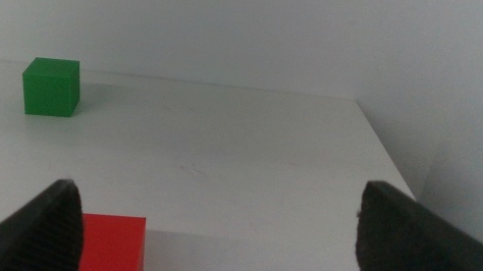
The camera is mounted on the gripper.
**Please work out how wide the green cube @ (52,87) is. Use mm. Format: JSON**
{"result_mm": 63}

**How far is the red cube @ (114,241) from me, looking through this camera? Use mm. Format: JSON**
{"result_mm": 286}

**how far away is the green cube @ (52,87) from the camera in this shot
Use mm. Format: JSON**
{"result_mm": 518}

